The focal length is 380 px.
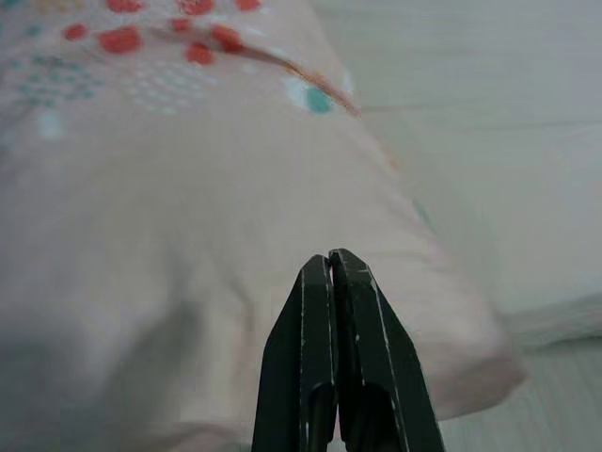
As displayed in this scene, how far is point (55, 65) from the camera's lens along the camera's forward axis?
0.292m

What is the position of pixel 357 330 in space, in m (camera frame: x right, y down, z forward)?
(0.010, 0.020, 0.074)

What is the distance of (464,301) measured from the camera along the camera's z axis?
0.258 m

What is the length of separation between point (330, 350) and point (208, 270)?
0.547ft

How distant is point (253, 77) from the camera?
0.996 ft

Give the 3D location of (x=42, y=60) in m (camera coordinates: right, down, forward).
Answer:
(-0.202, -0.125, 0.295)

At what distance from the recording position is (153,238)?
24.3cm

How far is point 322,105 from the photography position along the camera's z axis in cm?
30.7

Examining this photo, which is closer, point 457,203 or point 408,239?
point 408,239

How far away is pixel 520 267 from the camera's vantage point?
38.9 centimetres

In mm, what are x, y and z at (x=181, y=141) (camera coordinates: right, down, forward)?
(-87, -58, 270)

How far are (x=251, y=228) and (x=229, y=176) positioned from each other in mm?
44

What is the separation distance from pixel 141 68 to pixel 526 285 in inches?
15.72

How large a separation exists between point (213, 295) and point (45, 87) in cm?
20.7

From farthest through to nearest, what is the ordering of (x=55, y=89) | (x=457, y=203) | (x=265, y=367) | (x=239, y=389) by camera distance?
(x=457, y=203) > (x=55, y=89) > (x=239, y=389) > (x=265, y=367)

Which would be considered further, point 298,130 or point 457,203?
point 457,203

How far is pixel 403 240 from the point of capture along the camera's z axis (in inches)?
10.27

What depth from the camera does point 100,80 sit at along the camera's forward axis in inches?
11.29

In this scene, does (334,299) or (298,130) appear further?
(298,130)

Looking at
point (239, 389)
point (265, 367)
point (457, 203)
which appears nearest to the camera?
point (265, 367)

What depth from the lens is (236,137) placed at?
274 mm

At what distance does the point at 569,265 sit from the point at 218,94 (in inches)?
14.96

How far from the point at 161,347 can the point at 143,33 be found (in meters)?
0.245
